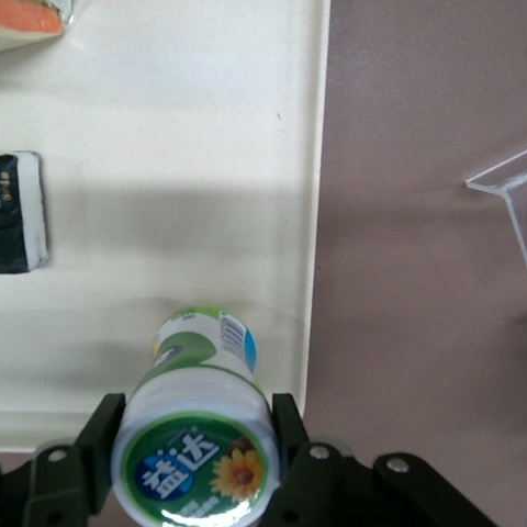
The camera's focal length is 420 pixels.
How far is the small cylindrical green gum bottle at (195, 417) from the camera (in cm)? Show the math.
Physical size ≈ 4.7 cm
Edges: (122, 417), (270, 417)
Size in the image = 270 − 122 = 148 px
Distance from the camera = focal length × physical size ÷ size in the image = 420 × 4.7 ÷ 148 = 13.3 cm
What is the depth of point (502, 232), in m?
0.21
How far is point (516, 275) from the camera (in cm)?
21.8
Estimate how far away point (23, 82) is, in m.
0.19
